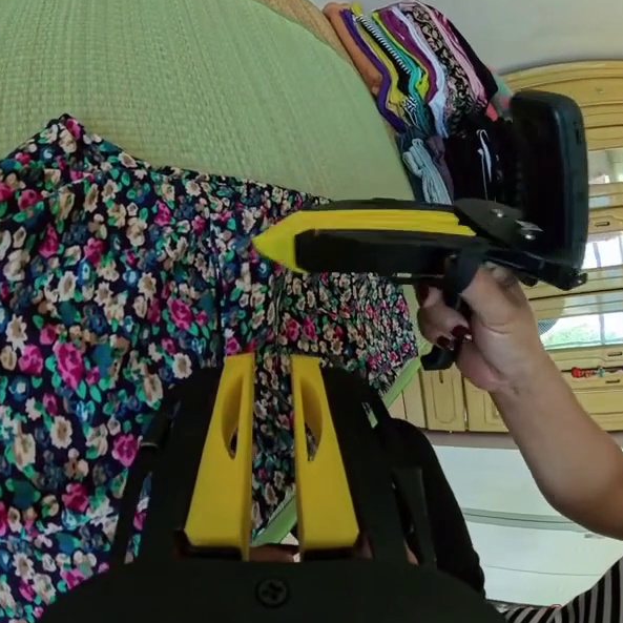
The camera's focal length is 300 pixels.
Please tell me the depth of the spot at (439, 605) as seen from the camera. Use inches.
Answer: 1.4 inches
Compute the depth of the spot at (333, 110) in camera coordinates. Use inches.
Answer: 15.7 inches
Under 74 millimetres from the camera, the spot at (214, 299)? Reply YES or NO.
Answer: NO
